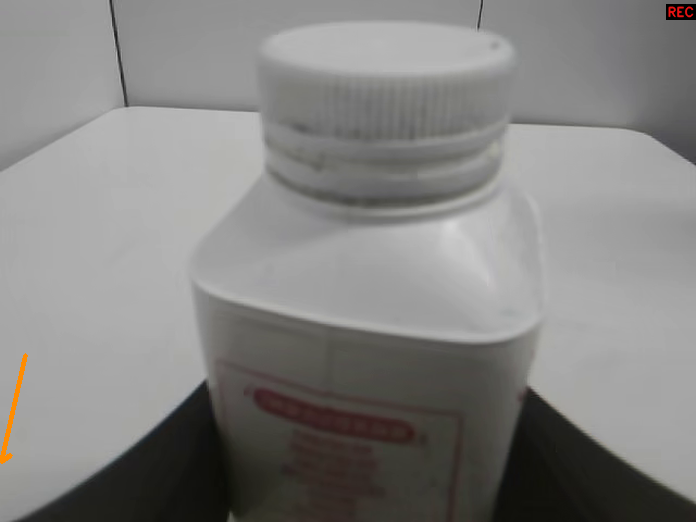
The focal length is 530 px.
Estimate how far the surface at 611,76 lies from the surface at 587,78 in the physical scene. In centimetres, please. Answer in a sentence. The distance is about 2.6 centimetres.
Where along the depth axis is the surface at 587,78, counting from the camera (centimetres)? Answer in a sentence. It's about 59.6 centimetres away.
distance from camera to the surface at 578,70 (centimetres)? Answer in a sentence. That's 59.2 centimetres.
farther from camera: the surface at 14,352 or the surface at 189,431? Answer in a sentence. The surface at 14,352 sits farther back.
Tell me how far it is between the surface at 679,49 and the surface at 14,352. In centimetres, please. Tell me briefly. ~65.6 centimetres
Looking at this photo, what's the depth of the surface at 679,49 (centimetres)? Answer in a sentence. The depth is 57.5 centimetres.
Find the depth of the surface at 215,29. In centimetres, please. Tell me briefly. 60.3 centimetres, roughly.
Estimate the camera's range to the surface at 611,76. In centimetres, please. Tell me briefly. Maybe 59.4 centimetres.
